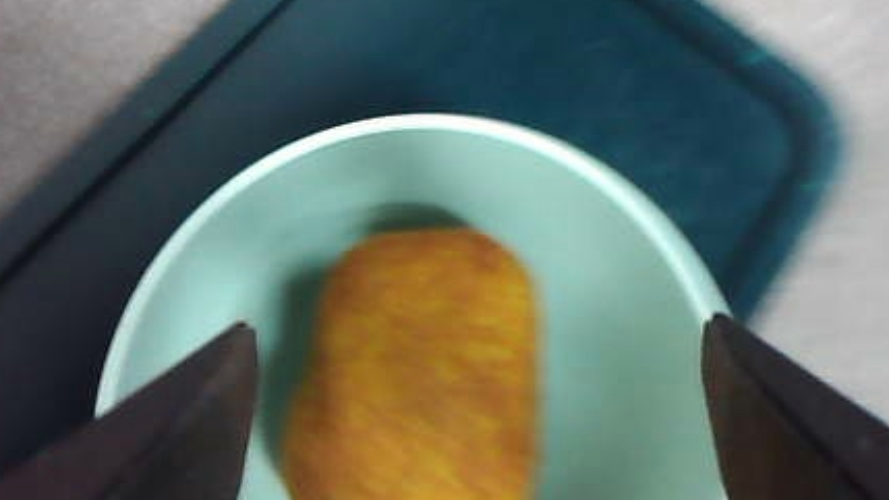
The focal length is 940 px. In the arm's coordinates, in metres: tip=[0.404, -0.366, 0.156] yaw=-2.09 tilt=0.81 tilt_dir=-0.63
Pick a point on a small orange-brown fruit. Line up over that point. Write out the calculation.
Small orange-brown fruit: at (413, 395)
Spot straight below the gripper: (452, 422)
Error right in the picture ≈ -0.008 m
Error up in the picture ≈ 0.004 m
Picture right, in the arm's axes = (cos(yaw), sin(yaw)) = (cos(-2.09), sin(-2.09)) = (-0.496, -0.868)
Picture up, in the arm's axes = (-sin(yaw), cos(yaw)) = (0.868, -0.496)
Move = error right × picture right + error up × picture up = -0.008 × (-0.496, -0.868) + 0.004 × (0.868, -0.496) = (0.007, 0.005) m
Goal = tip + move = (0.404, -0.366) + (0.007, 0.005) = (0.411, -0.361) m
Length of the move = √(0.007² + 0.005²) = 0.009 m
Lined up to begin with (within 0.02 m)? 0.009 < 0.02, so yes
